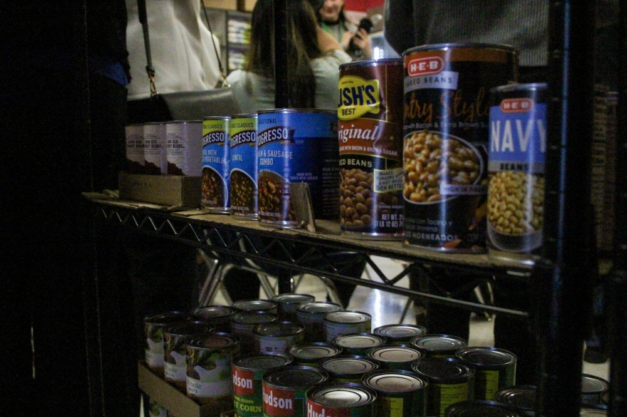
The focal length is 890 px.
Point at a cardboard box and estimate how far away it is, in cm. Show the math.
Location: (161, 189)
Edges: (120, 185), (200, 193)
Span in the image = √((200 - 120)² + (193 - 185)²) = 80 px
True span ≈ 12.0 cm
Depth = focal length × true span / span in the image = 890 × 12.0 / 80 = 133.5 cm
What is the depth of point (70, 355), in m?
1.586
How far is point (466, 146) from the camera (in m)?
0.847
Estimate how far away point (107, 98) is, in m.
1.574
